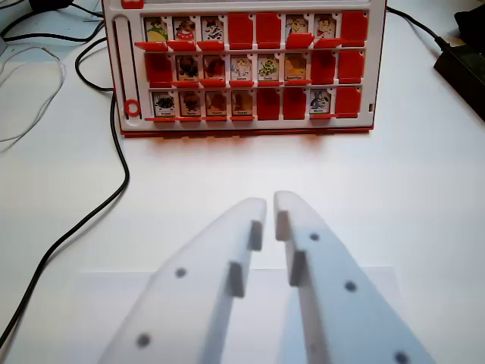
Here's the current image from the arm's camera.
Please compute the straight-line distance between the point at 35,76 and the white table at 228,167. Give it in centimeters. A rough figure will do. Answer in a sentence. The actual distance between the point at 35,76 and the white table at 228,167 is close to 33 centimeters.
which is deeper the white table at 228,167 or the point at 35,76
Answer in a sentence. Comparing the point at 35,76 and the white table at 228,167, the more distant object is the point at 35,76.
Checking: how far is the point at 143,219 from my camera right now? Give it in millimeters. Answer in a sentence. Seen from the camera, the point at 143,219 lies at a depth of 271 millimeters.
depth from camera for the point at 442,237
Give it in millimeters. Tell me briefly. The point at 442,237 is at a depth of 259 millimeters.
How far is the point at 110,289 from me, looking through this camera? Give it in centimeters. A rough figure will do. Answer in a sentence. The point at 110,289 appears at a camera distance of 24 centimeters.
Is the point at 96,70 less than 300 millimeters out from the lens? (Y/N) N
